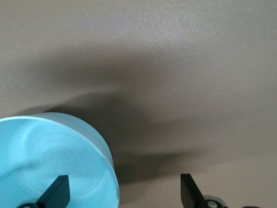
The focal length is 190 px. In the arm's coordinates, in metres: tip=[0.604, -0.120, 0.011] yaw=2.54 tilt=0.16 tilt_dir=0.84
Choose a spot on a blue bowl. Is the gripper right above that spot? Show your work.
Blue bowl: pixel (38, 163)
Going straight down, the gripper lands at: (126, 167)
Gap right in the image ≈ -0.083 m
Gap up in the image ≈ 0.006 m
Image right, in the arm's axes = (cos(yaw), sin(yaw)) = (cos(2.54), sin(2.54)) = (-0.824, 0.566)
Image up, in the arm's axes = (-sin(yaw), cos(yaw)) = (-0.566, -0.824)
Move = gap right * image right + gap up * image up = -0.083 * (-0.824, 0.566) + 0.006 * (-0.566, -0.824) = (0.065, -0.052) m
Target = tip + move = (0.604, -0.120) + (0.065, -0.052) = (0.669, -0.172) m
Distance to move = sqrt(0.065^2 + (-0.052)^2) = 0.083 m
Lined up (within 0.02 m)? 0.083 >= 0.02, so no
